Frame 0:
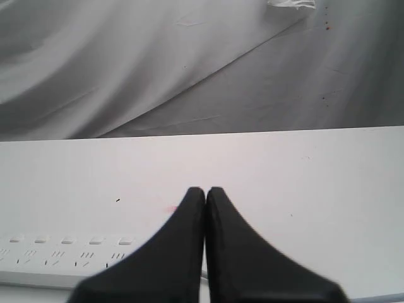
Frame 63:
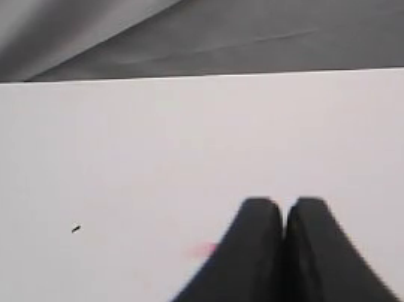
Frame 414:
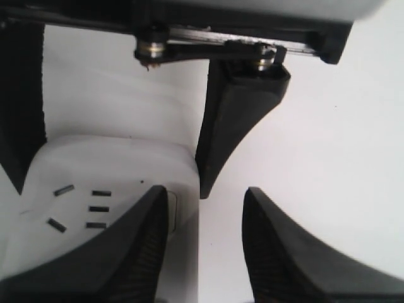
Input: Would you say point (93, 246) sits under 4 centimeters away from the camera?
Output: No
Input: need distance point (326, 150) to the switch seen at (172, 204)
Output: 11.3 centimeters
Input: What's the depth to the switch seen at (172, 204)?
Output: 13.1 centimeters
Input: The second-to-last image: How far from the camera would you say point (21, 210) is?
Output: 61.5 centimeters
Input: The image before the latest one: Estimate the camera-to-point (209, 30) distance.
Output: 127.7 centimeters
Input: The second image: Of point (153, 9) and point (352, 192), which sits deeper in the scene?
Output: Point (153, 9)
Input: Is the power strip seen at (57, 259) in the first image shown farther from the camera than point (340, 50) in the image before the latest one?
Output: No
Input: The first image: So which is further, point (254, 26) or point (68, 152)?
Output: Point (254, 26)
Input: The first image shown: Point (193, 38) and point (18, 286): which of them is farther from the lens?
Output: Point (193, 38)
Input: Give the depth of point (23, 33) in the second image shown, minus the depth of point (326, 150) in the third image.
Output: 117.4 centimeters
